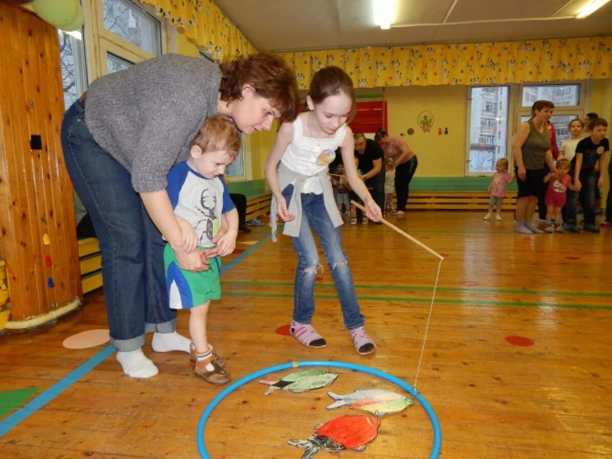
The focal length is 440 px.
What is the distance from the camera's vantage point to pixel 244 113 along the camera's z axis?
131 cm

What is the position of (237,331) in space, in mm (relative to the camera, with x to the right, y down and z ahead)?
(-330, 495, 2111)

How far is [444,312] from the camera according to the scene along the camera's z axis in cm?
235

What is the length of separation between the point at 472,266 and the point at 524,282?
0.49 m

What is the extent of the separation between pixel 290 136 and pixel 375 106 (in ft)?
21.3

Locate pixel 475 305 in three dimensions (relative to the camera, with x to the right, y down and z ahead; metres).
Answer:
(0.95, 0.43, 2.46)

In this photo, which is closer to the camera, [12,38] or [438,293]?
[12,38]

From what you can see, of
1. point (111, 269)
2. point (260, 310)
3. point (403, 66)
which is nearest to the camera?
point (111, 269)

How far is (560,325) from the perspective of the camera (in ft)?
7.04

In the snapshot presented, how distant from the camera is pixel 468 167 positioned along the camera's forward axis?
8.07m

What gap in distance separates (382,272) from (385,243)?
3.85 feet

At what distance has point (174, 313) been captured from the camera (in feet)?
6.13

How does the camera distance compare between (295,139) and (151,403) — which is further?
(295,139)

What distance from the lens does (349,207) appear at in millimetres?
6584

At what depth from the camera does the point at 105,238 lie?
1.56 m

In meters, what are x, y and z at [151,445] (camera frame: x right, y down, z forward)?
(-0.44, 0.62, 1.24)

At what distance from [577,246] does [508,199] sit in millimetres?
3589

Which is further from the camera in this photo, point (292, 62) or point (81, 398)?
point (292, 62)

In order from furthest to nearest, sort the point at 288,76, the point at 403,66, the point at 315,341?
the point at 403,66
the point at 315,341
the point at 288,76

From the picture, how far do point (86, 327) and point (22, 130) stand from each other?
1016mm

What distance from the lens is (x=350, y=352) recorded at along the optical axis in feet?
6.10

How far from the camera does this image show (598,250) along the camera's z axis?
154 inches

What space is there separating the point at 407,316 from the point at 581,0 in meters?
5.41
